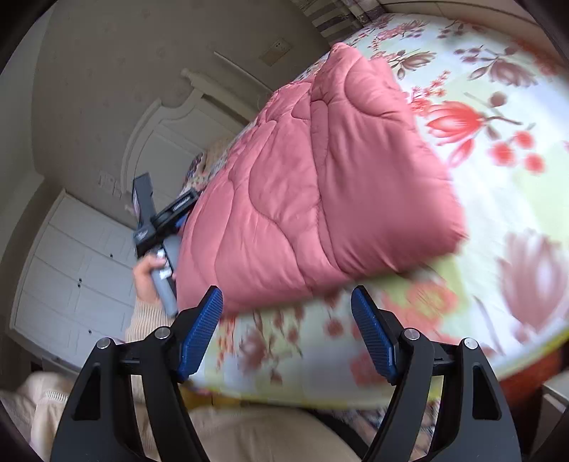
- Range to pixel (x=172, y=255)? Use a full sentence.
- From the lens, pixel (x=172, y=255) is about 30.2 centimetres away.
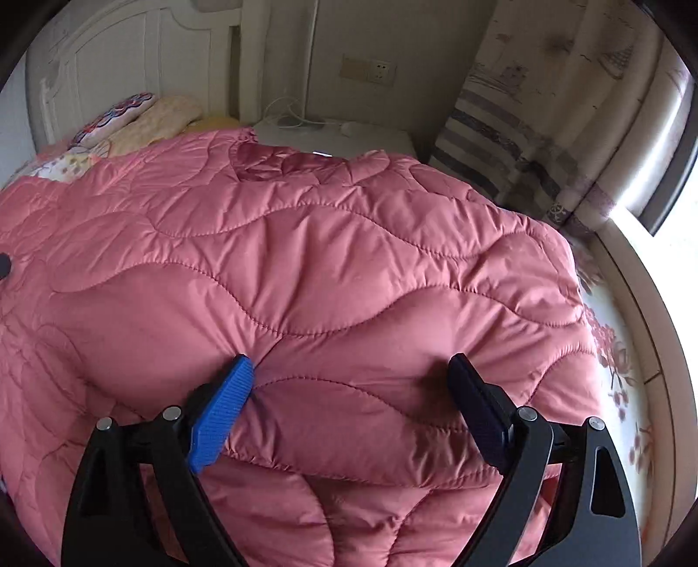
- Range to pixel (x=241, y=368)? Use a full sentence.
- From the lens, pixel (x=241, y=368) is about 9.2 centimetres away.
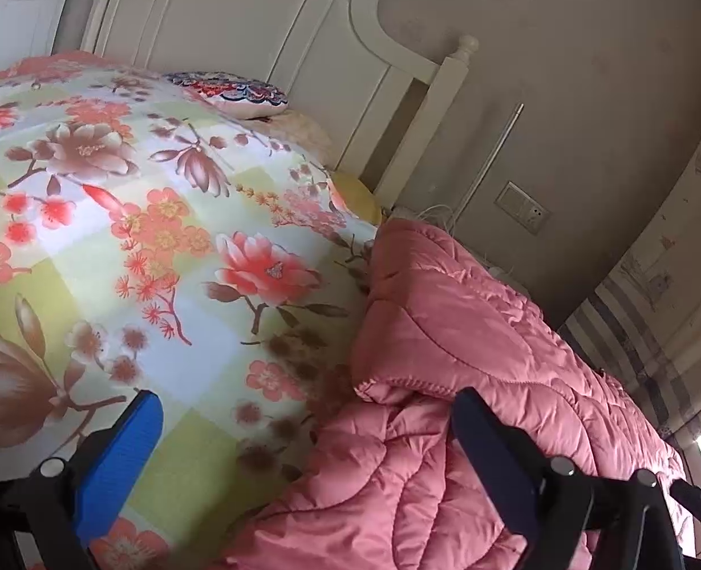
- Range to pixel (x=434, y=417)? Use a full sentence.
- From the lens, pixel (x=434, y=417) is about 16.0 centimetres away.
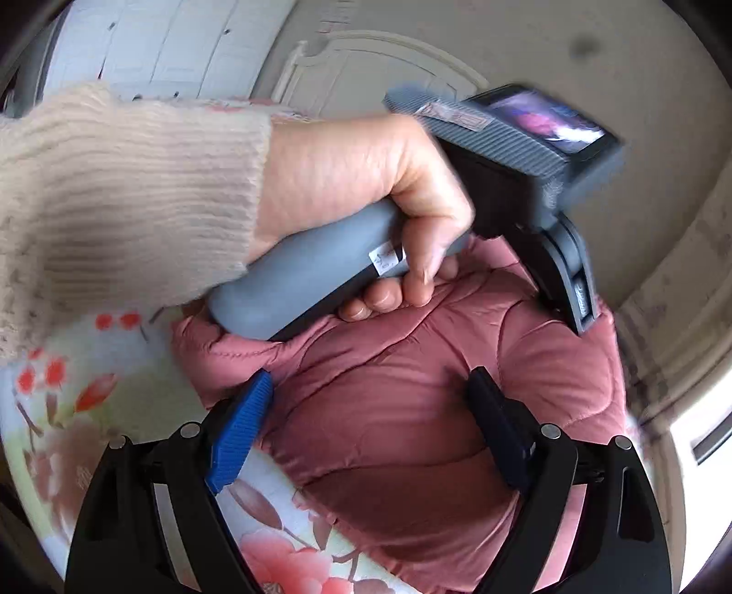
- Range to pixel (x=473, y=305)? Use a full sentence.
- From the lens, pixel (x=473, y=305) is about 14.8 centimetres away.
